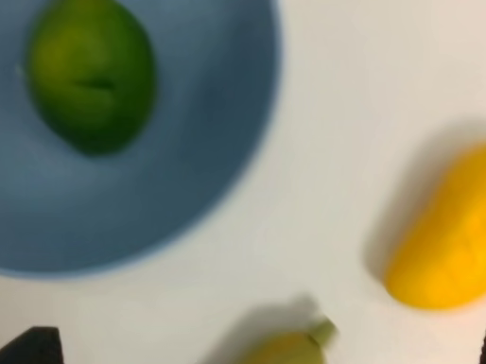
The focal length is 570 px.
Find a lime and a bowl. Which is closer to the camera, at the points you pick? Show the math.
Lime: pixel (90, 62), depth ≈ 26.6 cm
Bowl: pixel (43, 209), depth ≈ 30.0 cm
Depths: 26.6 < 30.0
Closer: lime
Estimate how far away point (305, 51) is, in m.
0.355
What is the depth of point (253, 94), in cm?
28.8
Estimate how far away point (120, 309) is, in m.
0.344
